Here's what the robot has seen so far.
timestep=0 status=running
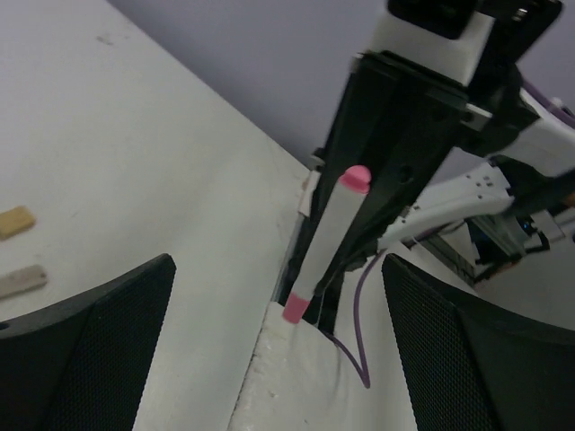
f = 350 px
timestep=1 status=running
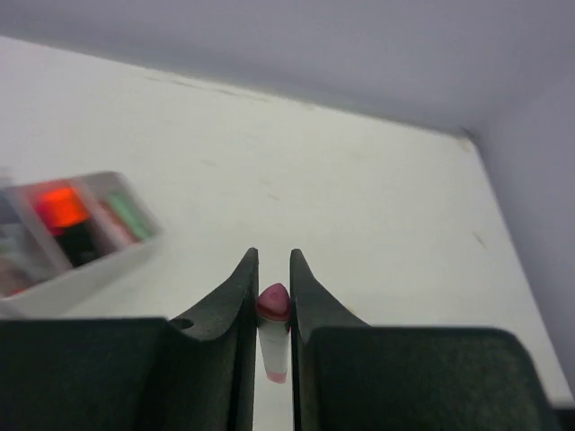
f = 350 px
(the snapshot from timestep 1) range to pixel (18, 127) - 17 in.
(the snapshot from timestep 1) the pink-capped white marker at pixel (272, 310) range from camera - 5 in.
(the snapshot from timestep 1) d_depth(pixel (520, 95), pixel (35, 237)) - 15 in.
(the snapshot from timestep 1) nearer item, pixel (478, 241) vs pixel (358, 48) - Pixel (358, 48).
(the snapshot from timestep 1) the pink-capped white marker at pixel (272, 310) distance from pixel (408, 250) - 21 in.
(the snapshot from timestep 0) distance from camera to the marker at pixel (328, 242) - 7 in.
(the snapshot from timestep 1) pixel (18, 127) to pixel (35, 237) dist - 9 in.
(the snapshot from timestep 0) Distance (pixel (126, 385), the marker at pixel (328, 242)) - 4 in.
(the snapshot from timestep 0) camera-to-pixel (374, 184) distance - 8 in.
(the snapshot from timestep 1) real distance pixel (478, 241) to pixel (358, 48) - 17 in.
